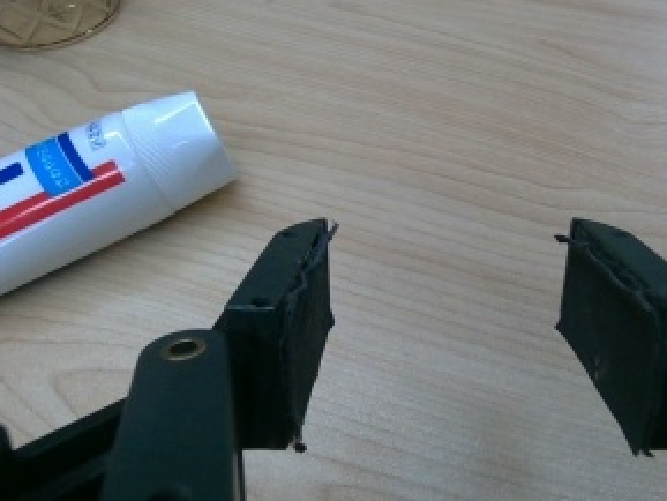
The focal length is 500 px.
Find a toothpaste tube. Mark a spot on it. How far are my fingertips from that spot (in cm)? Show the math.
Where the fingertips would meet: pixel (444, 252), depth ≈ 11.2 cm
Toothpaste tube: pixel (24, 215), depth ≈ 15.3 cm
Ahead = object depth - fingertip depth = 15.3 - 11.2 = 4.1 cm
Right of the fingertips ≈ -12.6 cm
Down from the fingertips ≈ -0.9 cm
Total distance = sqrt(ahead^2 + right^2 + down^2) = sqrt(4.1^2 + (-12.6)^2 + (-0.9)^2) = 13.3 cm
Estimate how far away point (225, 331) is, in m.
0.072
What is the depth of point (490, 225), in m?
0.186
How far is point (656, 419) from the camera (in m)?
0.072
